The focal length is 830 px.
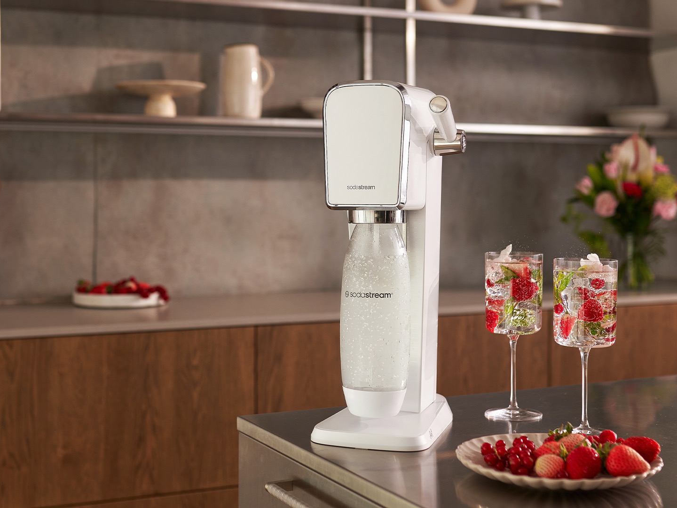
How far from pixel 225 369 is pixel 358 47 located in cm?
136

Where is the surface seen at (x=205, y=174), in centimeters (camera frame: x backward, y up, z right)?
(-291, 27, -46)

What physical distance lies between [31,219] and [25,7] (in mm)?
668

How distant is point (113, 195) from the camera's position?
2813mm

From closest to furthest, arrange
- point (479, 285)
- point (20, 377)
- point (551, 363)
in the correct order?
point (20, 377), point (551, 363), point (479, 285)

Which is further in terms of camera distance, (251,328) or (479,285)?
(479,285)

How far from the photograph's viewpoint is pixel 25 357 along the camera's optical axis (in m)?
2.13

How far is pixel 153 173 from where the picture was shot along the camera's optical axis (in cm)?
285

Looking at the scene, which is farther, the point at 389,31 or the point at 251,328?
the point at 389,31

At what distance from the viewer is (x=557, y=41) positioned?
327 centimetres

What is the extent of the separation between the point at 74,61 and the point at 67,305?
2.61ft

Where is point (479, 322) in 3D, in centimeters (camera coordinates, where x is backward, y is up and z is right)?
(-258, -21, 44)

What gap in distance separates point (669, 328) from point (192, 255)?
166 cm

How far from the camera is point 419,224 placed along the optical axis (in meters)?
1.16

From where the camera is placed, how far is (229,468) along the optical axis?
7.71ft

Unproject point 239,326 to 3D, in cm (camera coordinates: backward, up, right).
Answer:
(-233, -20, -28)

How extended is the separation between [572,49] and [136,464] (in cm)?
236

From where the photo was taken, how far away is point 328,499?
3.21ft

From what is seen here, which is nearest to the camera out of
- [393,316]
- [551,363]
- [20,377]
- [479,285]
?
[393,316]

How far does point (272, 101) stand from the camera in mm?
2966

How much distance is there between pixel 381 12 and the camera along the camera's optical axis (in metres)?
2.72

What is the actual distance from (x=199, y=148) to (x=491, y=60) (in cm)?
122

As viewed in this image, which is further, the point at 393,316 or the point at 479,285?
the point at 479,285
